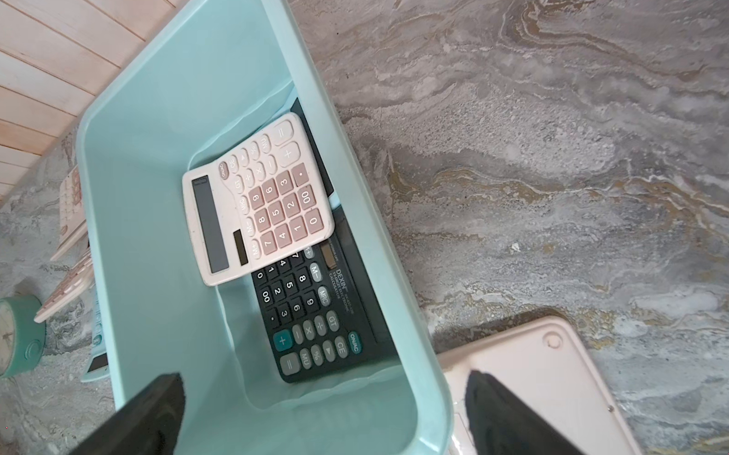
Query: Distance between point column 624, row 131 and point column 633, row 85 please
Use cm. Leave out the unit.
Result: 3
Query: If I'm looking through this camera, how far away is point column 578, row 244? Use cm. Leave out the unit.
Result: 25
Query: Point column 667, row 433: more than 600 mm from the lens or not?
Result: No.
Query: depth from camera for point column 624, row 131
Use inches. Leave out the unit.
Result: 10
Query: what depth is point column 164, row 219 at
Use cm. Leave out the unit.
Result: 28
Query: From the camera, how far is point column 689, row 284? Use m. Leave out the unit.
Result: 0.23
